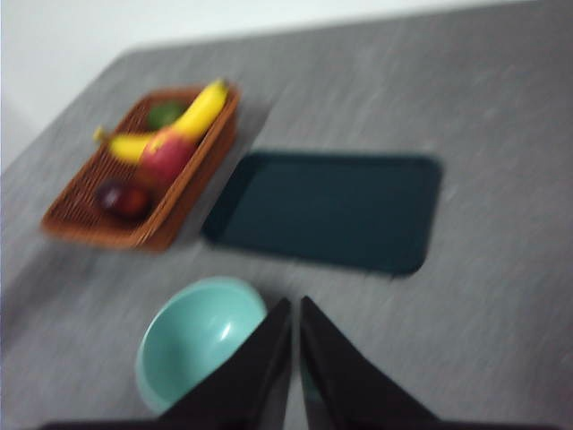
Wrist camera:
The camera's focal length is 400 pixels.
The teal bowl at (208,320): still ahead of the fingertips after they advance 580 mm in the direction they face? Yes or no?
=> no
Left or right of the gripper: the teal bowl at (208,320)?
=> My answer: left.
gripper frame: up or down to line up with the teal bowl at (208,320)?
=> The gripper should go down.
